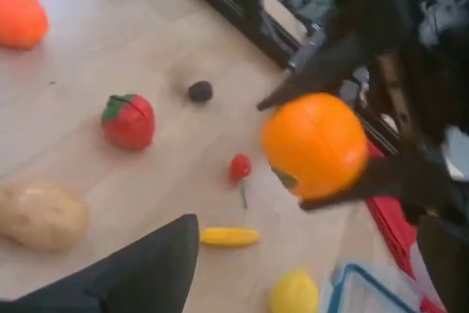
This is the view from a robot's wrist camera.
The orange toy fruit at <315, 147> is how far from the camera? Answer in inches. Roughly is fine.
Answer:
About 6 inches from the camera.
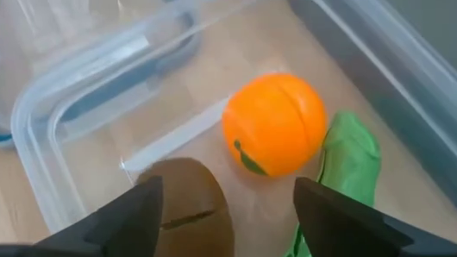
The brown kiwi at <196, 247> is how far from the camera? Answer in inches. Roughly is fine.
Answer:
About 5 inches from the camera.
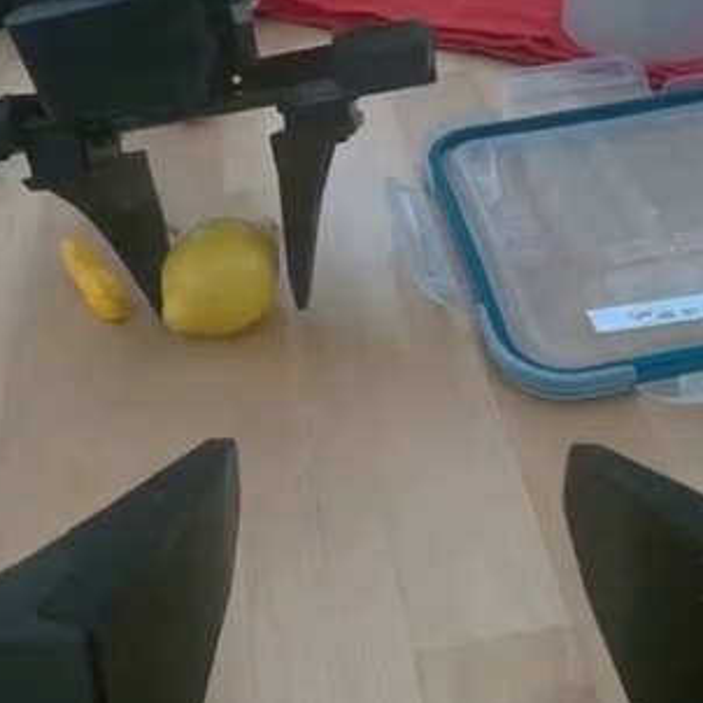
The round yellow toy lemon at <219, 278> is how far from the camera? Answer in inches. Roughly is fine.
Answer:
About 11 inches from the camera.
